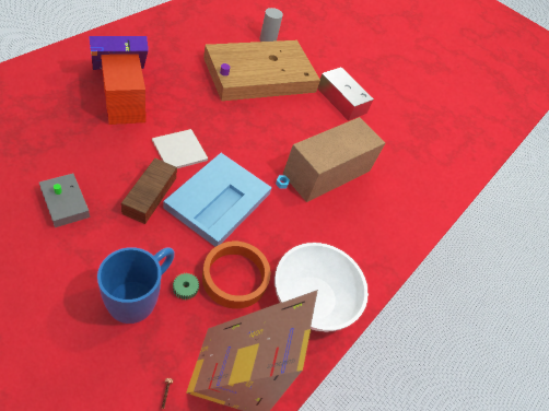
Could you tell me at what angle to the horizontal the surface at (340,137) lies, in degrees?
0

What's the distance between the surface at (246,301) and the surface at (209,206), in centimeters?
16.7

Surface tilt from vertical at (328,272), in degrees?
47

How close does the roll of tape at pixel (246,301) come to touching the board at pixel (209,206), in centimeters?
0.8

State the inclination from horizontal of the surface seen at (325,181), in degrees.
90

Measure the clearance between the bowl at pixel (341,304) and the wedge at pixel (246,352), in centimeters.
3.0

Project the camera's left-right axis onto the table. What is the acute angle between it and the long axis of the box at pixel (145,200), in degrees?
70

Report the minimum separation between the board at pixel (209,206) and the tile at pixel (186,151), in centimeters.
1.3

